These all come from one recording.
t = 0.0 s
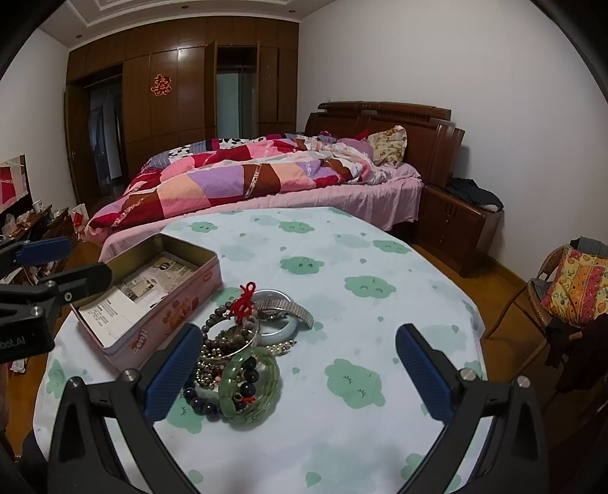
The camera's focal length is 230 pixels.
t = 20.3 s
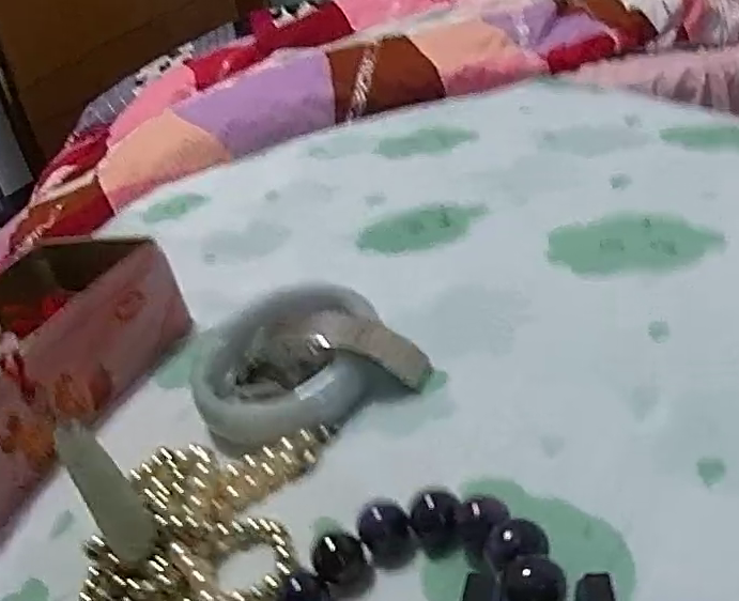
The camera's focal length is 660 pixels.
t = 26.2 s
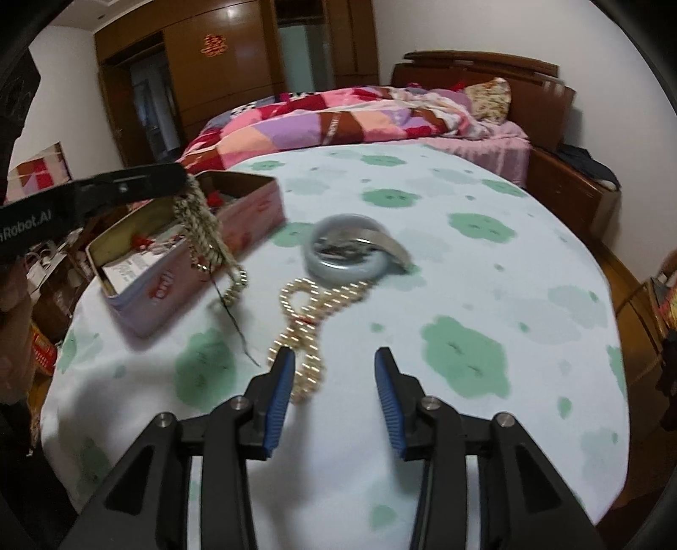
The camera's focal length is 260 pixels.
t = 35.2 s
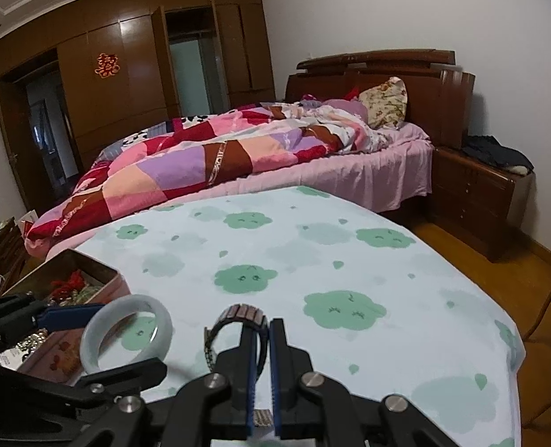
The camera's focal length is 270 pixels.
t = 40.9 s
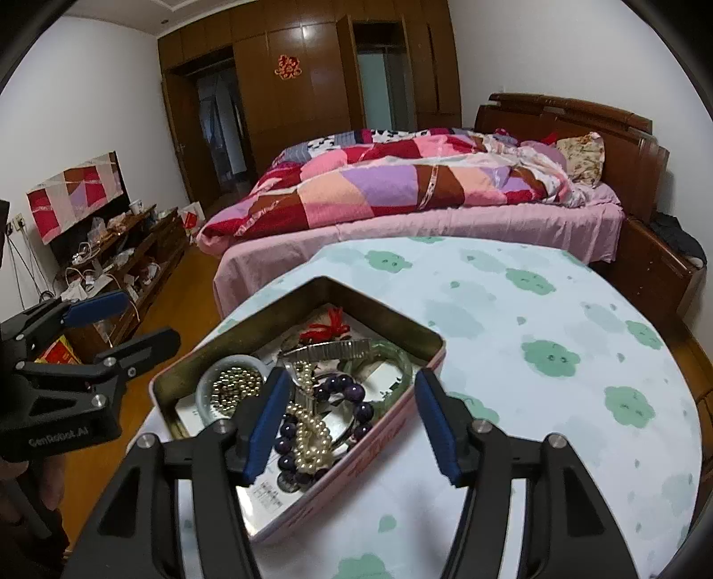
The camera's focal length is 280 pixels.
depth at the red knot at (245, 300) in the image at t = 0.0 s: 234 millimetres.
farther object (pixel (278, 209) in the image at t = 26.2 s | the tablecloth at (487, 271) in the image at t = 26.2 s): Pixel (278, 209) in the image at t = 26.2 s.
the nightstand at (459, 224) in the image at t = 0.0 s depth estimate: 1203 millimetres.
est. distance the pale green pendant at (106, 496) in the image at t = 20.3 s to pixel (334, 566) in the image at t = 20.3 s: 67 millimetres.
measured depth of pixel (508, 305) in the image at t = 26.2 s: 154 millimetres.
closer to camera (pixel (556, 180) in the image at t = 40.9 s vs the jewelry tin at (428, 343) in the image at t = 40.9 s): The jewelry tin at (428, 343) in the image at t = 40.9 s.
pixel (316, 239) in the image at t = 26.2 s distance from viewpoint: 212 millimetres.
